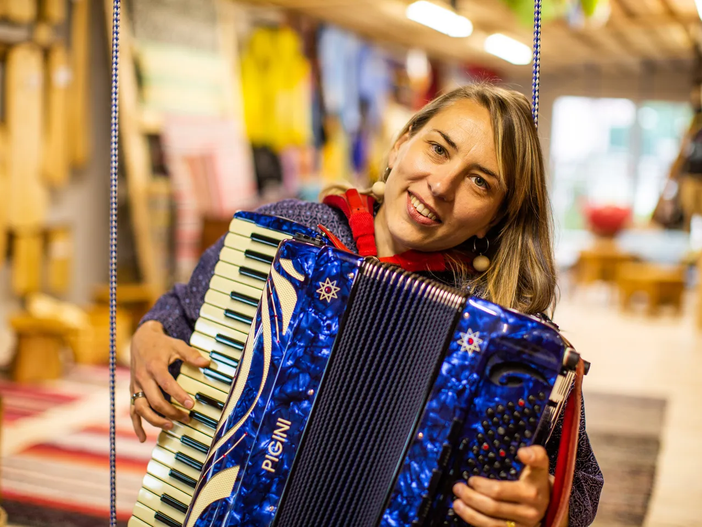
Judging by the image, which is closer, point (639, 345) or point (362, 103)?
point (639, 345)

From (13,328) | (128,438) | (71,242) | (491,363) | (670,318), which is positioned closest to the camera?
(491,363)

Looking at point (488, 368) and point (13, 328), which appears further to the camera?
point (13, 328)

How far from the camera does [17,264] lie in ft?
15.4

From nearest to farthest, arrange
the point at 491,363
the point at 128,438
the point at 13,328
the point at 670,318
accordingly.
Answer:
the point at 491,363, the point at 128,438, the point at 13,328, the point at 670,318

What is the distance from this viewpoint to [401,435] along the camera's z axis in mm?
1149

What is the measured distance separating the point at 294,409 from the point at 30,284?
4.08m

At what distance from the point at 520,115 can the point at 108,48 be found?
4.55 m

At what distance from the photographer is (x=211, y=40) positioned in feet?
18.3

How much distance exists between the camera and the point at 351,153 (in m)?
8.20

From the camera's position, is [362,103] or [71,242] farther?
[362,103]

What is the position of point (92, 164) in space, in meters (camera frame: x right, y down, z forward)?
(-1.87, -0.72, 5.43)

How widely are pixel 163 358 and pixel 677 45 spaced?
8.92m

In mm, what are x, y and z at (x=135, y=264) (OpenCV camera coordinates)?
(-1591, 8, 5543)

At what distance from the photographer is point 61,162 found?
4.92 m

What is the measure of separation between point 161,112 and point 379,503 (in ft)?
14.6

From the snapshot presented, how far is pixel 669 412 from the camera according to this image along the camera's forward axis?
4182 mm

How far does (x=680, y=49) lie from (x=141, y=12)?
6.84 metres

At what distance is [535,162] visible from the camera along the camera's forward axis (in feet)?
4.83

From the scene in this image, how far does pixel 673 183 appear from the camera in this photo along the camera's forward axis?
6487 mm

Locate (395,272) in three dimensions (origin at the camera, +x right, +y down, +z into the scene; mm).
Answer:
(73, 14, 1205)

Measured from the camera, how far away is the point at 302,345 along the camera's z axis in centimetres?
121

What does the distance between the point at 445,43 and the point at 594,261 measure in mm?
3106
